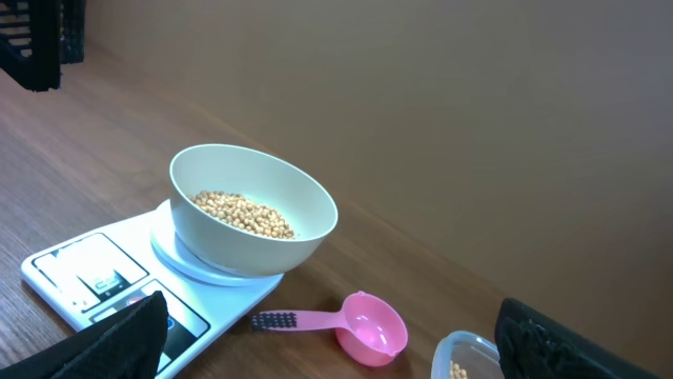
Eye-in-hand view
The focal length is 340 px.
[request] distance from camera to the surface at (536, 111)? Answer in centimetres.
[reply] 50.7 centimetres
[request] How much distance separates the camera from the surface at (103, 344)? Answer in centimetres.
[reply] 6.8 centimetres
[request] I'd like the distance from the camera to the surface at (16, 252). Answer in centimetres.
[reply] 28.1 centimetres
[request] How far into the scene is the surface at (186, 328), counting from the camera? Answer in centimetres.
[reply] 26.5 centimetres
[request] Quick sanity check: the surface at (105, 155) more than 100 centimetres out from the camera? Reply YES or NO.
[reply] NO
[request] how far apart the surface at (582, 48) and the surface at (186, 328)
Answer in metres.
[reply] 0.587 metres
